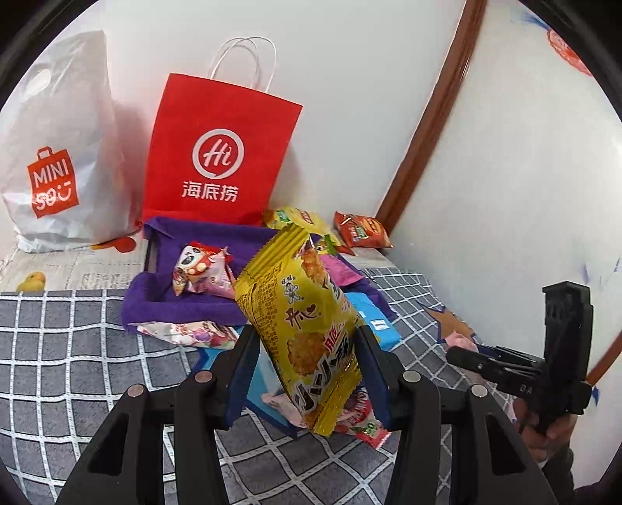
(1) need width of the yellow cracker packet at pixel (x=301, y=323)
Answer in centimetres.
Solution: 4.0 centimetres.
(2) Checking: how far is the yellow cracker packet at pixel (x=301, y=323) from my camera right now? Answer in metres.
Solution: 0.090 metres.
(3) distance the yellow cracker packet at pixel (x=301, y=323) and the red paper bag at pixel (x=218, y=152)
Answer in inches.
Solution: 13.4 inches.
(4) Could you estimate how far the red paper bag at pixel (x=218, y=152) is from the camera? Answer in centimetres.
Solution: 32.6 centimetres.
